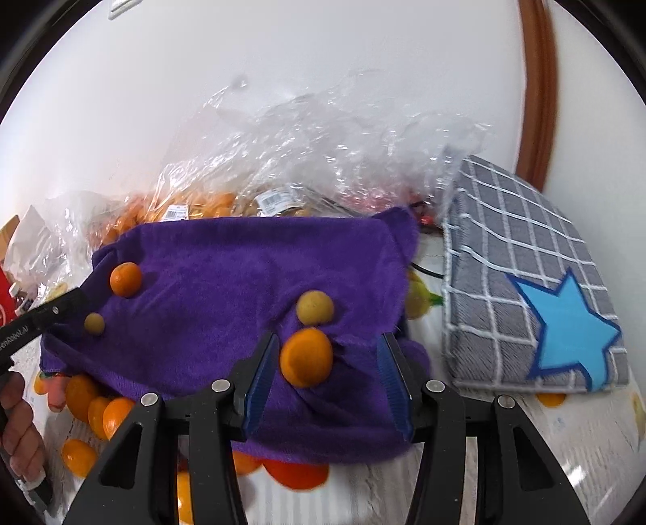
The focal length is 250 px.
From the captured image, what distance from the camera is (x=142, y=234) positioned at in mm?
266

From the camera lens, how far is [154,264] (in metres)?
0.253

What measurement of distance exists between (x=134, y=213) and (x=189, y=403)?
1.364ft

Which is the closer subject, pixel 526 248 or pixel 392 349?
pixel 392 349

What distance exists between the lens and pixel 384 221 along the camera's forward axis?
256 millimetres

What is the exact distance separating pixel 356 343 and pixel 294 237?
0.143 metres

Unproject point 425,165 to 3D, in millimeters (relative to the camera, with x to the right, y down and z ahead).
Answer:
(104, -116, 233)

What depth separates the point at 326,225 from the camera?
0.824 ft

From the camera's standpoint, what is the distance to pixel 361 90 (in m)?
0.220

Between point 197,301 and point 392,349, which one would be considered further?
point 197,301

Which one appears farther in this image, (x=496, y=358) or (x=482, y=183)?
(x=482, y=183)

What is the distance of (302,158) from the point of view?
30.4 cm

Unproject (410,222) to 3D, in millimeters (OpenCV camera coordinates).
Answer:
(84, -53, 240)

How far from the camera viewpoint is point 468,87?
0.300 metres

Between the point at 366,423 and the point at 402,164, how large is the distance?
0.813ft

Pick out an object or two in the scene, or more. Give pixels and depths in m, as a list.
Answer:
- grey checked cloth [525, 250]: 0.211 m

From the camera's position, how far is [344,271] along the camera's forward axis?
0.237m

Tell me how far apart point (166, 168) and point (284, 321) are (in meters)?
0.345
